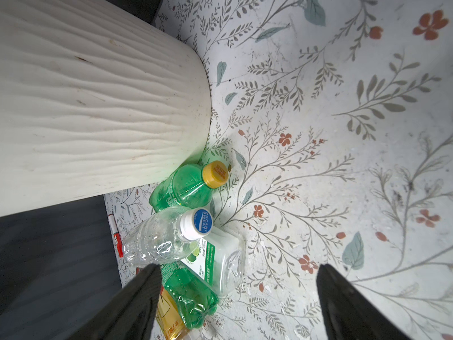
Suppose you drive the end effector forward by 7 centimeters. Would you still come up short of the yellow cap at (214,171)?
yep
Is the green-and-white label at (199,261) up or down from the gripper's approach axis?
down
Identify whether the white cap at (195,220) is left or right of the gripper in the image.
left
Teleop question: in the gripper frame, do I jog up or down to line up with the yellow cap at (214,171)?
down
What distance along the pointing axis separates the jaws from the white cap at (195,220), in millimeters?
about 96 millimeters
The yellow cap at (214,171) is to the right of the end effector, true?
nope
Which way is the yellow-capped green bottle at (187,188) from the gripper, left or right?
left
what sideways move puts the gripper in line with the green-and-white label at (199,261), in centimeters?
left 5 centimeters
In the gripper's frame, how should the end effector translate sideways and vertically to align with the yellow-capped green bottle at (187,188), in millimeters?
left 66 millimeters, down 50 millimeters
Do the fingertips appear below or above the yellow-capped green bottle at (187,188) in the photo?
below
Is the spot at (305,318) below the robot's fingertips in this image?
yep
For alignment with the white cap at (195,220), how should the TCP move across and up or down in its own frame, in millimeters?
left 45 millimeters, down 52 millimeters
